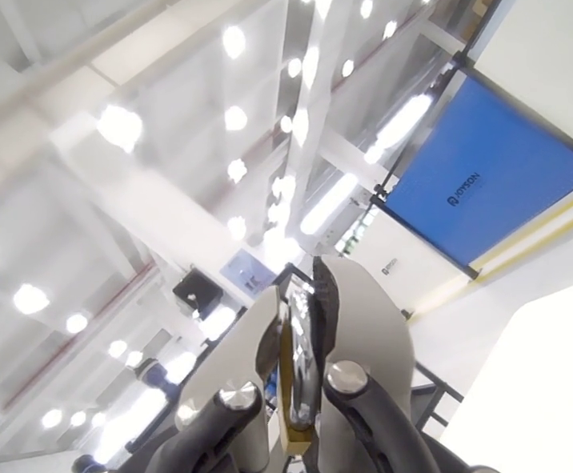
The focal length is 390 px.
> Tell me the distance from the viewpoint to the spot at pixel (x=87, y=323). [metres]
5.498 metres
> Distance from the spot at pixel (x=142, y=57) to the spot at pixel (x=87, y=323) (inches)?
150.2 inches
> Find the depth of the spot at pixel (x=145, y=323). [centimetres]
629.5 centimetres
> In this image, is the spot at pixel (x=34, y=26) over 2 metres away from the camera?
yep
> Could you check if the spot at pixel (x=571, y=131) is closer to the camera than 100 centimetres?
nope
